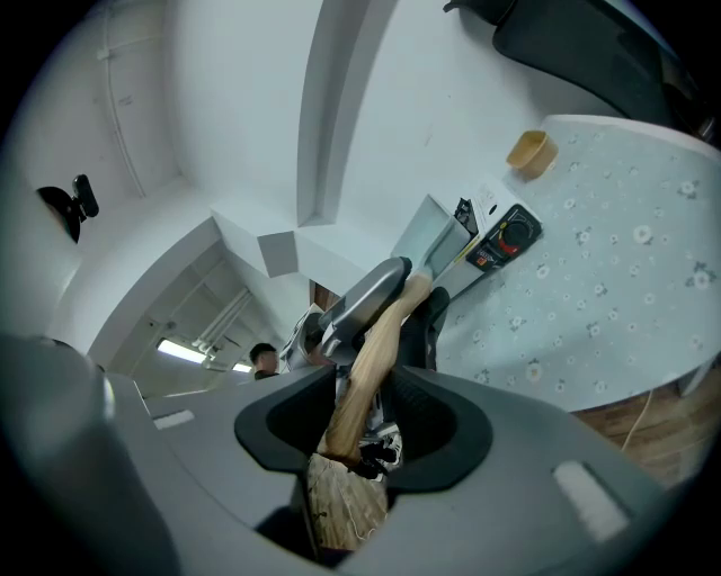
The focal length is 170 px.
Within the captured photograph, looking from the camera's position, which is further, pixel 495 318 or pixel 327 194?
pixel 327 194

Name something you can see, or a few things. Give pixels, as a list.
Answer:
- frying pan (434, 230)
- wooden handle (367, 367)

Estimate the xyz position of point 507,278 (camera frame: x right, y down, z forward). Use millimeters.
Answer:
(255, -10, 245)

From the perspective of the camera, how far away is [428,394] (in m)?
0.07

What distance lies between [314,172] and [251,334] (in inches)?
173.54

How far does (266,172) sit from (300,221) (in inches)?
12.07

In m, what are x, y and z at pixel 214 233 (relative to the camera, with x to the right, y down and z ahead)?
(-1.081, -0.372, 0.982)

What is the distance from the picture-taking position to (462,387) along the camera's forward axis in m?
0.07

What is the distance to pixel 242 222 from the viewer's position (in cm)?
82.1

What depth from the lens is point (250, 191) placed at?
2.703 feet

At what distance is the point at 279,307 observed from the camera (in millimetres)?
2460

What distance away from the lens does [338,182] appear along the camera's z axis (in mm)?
754

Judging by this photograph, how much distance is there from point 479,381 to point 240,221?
1187 mm

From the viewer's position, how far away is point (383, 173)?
2.088 feet

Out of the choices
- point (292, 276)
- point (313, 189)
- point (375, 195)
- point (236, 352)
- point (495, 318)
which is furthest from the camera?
point (236, 352)

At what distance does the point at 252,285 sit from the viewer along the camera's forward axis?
235.8cm

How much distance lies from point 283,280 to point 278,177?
3.737 ft

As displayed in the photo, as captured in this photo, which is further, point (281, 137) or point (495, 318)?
point (281, 137)
